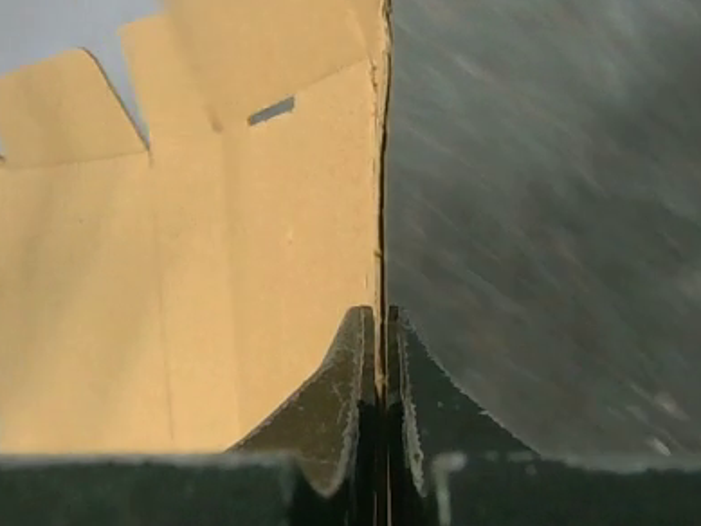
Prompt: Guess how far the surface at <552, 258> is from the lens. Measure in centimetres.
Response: 44.6 centimetres

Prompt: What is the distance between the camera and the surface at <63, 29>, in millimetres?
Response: 768 millimetres

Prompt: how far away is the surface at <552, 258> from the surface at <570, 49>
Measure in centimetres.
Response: 14.1 centimetres

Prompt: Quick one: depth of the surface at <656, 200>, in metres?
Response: 0.404 metres

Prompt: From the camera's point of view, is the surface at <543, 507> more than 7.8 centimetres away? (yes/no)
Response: no

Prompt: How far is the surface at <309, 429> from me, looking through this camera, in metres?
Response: 0.087 metres

